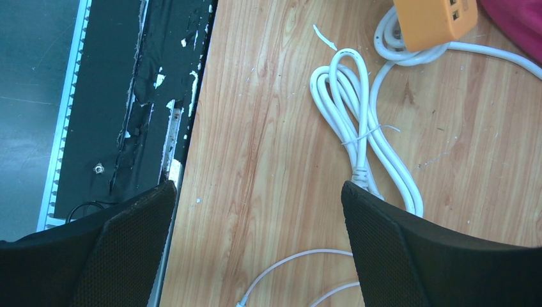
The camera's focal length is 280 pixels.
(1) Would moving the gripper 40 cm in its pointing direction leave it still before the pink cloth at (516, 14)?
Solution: No.
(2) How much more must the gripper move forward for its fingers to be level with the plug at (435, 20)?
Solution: 10.0 cm.
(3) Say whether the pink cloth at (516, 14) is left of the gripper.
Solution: No.
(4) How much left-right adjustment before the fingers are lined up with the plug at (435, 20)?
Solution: 11.5 cm right.
